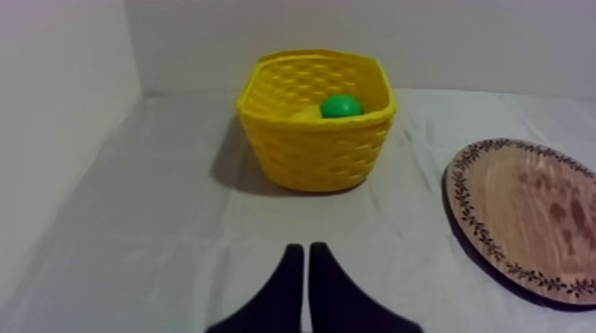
[INFO] the spot at pixel x=482, y=65 depth beyond the spot at pixel x=178, y=201: 20 centimeters.
[INFO] estimated depth of the green fruit seen at x=341, y=106: 48 centimeters.
[INFO] nearest pick (the spot at pixel x=427, y=245, the spot at pixel x=223, y=24): The spot at pixel x=427, y=245.
[INFO] deeper object, the spot at pixel x=228, y=93 vs the spot at pixel x=207, y=137: The spot at pixel x=228, y=93.
[INFO] the spot at pixel x=187, y=105 distance from lens: 63 centimeters.
[INFO] Euclidean the green fruit seen at x=341, y=106–the spot at pixel x=207, y=137: 22 centimeters.
